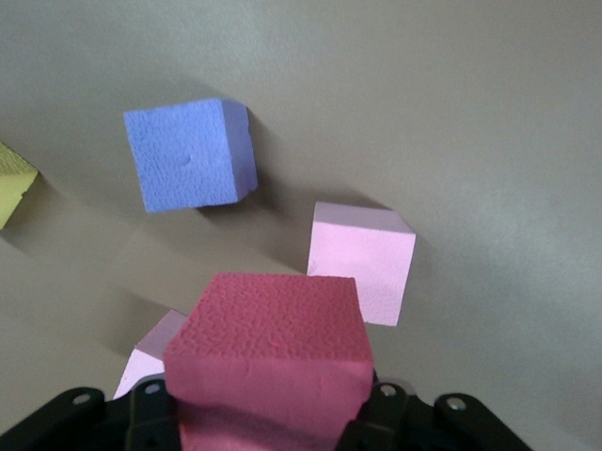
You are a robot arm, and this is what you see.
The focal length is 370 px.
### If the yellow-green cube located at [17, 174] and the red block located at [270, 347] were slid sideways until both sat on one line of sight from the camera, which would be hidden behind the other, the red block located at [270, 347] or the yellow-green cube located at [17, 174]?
the yellow-green cube

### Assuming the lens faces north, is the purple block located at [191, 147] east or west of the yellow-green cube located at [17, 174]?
east

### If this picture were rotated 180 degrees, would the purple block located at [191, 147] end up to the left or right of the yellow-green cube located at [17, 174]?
left

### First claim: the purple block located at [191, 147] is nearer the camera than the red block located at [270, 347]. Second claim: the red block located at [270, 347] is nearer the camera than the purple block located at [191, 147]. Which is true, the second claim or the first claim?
the second claim

